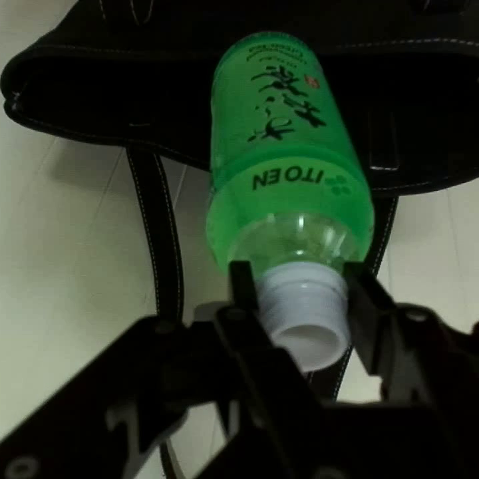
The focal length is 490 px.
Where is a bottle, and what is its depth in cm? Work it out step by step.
Pixel: (290, 218)
Endpoints: (212, 198), (372, 205)
Span in pixels = sqrt((372 - 212)^2 + (205 - 198)^2) = 160 px
Real span ≈ 5.9 cm
Depth = focal length * real span / span in pixels = 490 * 5.9 / 160 = 18.1 cm
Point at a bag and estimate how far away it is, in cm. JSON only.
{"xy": [450, 107], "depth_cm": 47.7}
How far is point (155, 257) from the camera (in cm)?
51.8
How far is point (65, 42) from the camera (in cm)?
39.0
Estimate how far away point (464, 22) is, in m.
0.34
